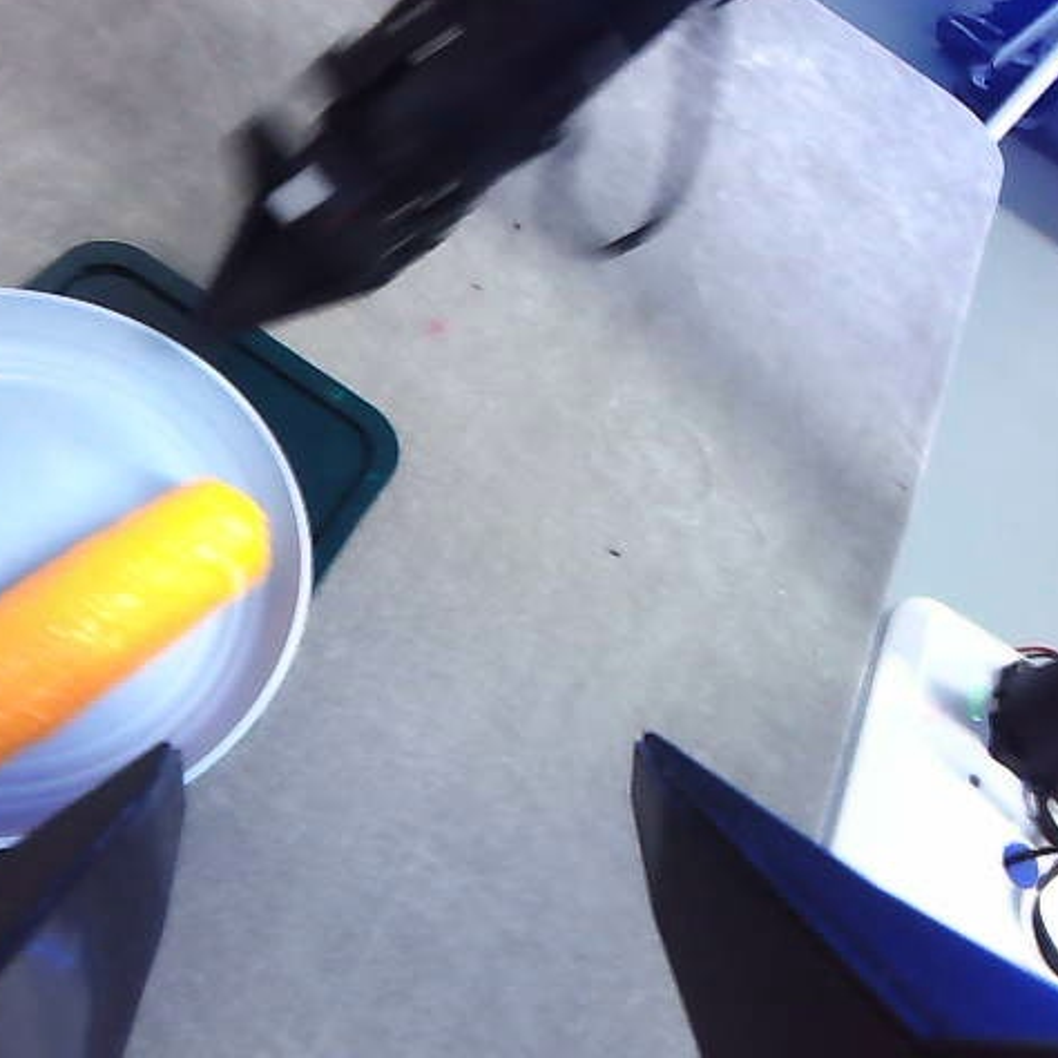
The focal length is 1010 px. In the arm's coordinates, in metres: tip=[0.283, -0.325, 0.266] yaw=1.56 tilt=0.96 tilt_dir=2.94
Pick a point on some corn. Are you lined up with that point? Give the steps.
Corn: at (72, 635)
Going straight down, the gripper lands at: (222, 1024)
Gap right in the picture ~ -0.062 m
Gap up in the picture ~ 0.104 m
Picture right, in the arm's axes = (cos(yaw), sin(yaw)) = (cos(1.56), sin(1.56)) = (0.011, 1.000)
Picture up, in the arm's axes = (-sin(yaw), cos(yaw)) = (-1.000, 0.011)
Move = gap right * picture right + gap up * picture up = -0.062 * (0.011, 1.000) + 0.104 * (-1.000, 0.011) = (-0.105, -0.061) m
Goal = tip + move = (0.283, -0.325) + (-0.105, -0.061) = (0.178, -0.386) m
Length of the move = sqrt((-0.105)**2 + (-0.061)**2) = 0.121 m
Lined up (within 0.02 m)? 0.121 >= 0.02, so no
